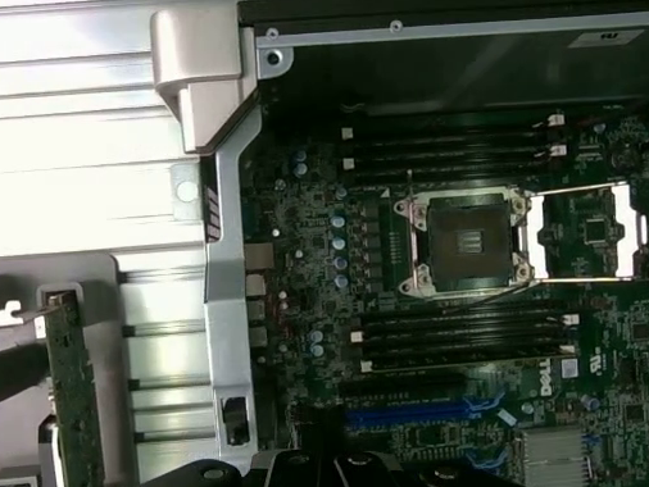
In this photo, does the spot at [598, 135] lie less than 200 mm from the point the shot was taken from?
1. Yes 2. No
2
Tell me if the spot at [186, 60] is farther away than the spot at [130, 124].
1. Yes 2. No
2
Q: distance between the spot at [130, 124] and the spot at [450, 189]?
1. 232 mm 2. 123 mm 3. 438 mm 4. 827 mm
1
How far does the spot at [186, 60] sit from the spot at [598, 135]?
1. 102 mm 2. 175 mm 3. 299 mm
3
please estimate depth for the spot at [36, 37]
1. 546 mm 2. 356 mm
2
For this image, determine the depth of the spot at [450, 189].
1. 617 mm 2. 359 mm
2
